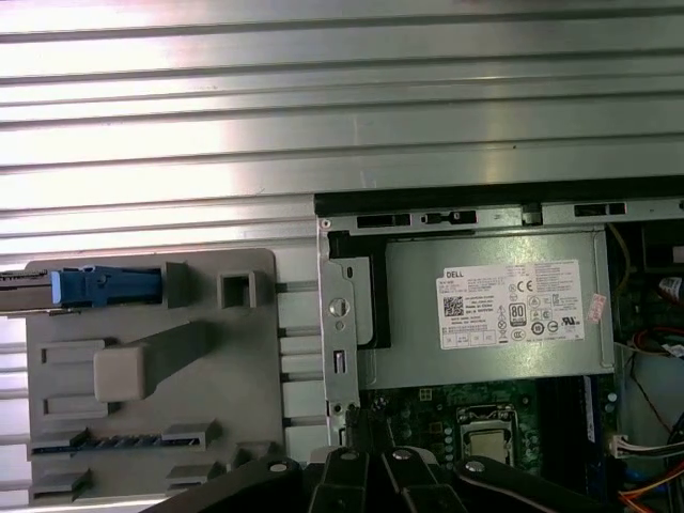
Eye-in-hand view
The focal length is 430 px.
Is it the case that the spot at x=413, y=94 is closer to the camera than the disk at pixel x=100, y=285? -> No.
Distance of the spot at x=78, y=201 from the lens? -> 0.376 metres.
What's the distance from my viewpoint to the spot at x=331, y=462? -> 0.107 metres.
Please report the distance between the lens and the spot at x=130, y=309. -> 0.365 metres.
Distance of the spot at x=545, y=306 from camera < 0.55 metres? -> Yes.
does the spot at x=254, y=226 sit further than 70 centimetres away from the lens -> No.
